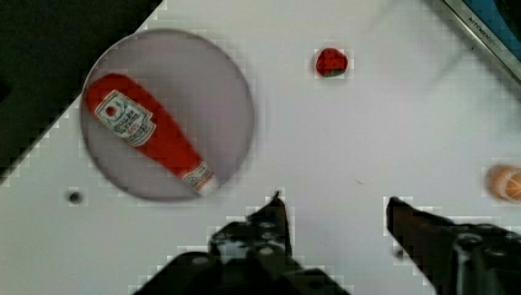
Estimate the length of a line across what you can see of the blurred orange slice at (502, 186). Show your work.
Physical size ≈ 5.3 cm
Endpoints: (502, 164), (502, 199)
Size in pixels = 199 - 164 = 35 px
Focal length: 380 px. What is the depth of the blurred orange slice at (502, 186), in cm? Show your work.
Depth = focal length · physical size / size in pixels = 380 · 5.3 / 35 = 57.5 cm
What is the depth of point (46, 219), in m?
0.55
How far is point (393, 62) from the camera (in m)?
0.56
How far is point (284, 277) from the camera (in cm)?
8.8
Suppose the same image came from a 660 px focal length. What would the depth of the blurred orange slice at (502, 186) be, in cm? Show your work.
Depth = focal length · physical size / size in pixels = 660 · 5.3 / 35 = 99.9 cm
